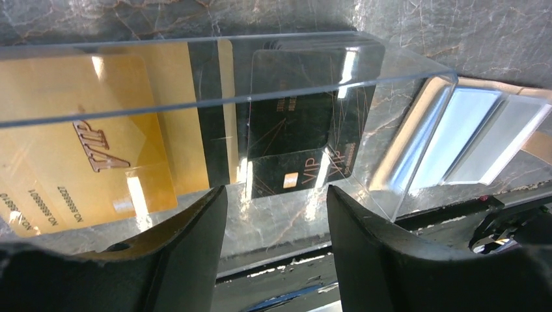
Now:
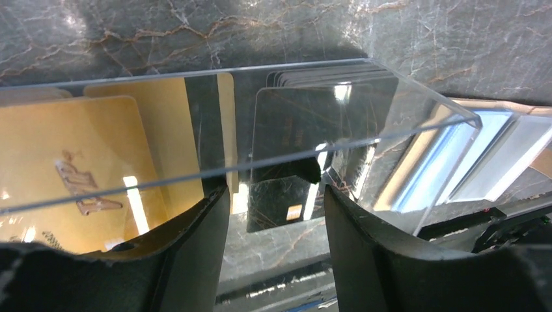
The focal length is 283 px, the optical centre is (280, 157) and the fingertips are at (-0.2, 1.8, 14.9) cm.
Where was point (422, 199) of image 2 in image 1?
[416, 180]
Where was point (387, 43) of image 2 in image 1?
[375, 18]
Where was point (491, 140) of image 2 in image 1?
[481, 120]
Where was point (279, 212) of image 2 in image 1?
[276, 179]
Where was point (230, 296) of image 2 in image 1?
[231, 276]
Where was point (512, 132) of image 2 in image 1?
[502, 112]
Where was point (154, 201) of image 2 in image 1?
[159, 161]
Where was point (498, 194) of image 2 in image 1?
[492, 177]
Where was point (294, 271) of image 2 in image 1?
[294, 254]
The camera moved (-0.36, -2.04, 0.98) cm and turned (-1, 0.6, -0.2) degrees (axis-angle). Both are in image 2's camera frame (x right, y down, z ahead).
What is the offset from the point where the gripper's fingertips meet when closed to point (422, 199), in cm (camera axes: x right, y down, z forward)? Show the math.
In image 1: (416, 180)
Lens distortion: small
With the camera's turn undone = (416, 180) rotated by (1, -0.6, 0.2) degrees = (412, 175)
Shift in y = 175 − 199 = -24 px
Pixels from centre = 175 − 157 = 18 px
Depth = (focal length × move down − pixels from centre × move ahead) / shift = (283 × (-2.04) − 18 × 0.98) / (-24) = (-577.32 − 17.64) / (-24) = -594.96 / (-24) = 24.8 cm
Right of the camera = (x − centre x) × depth / focal length = (422 − 280) × 24.8 / 283 = 12.4 cm
Down from the camera = (y − centre y) × depth / focal length = (199 − 157) × 24.8 / 283 = 3.7 cm
Offset = (right, down, depth) − fingertips = (12.4, 3.7, 24.8) − (-0.2, 1.8, 14.9) = (12.6, 1.9, 9.9) cm
Between the fingers? no
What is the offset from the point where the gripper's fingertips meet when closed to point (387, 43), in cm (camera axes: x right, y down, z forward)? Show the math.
In image 1: (375, 18)
Lens distortion: small
With the camera's turn undone = (375, 18) rotated by (1, -0.6, 0.2) degrees = (373, 13)
Shift in y = 13 − 43 = -30 px
Pixels from centre = 13 − 157 = -144 px
Depth = (focal length × move down − pixels from centre × move ahead) / shift = (283 × (-2.04) − (-144) × 0.98) / (-30) = (-577.32 − (-141.12)) / (-30) = -436.2 / (-30) = 14.5 cm
Right of the camera = (x − centre x) × depth / focal length = (387 − 280) × 14.5 / 283 = 5.5 cm
Down from the camera = (y − centre y) × depth / focal length = (43 − 157) × 14.5 / 283 = -5.8 cm
Offset = (right, down, depth) − fingertips = (5.5, -5.8, 14.5) − (-0.2, 1.8, 14.9) = (5.7, -7.6, -0.4) cm
Between the fingers? no
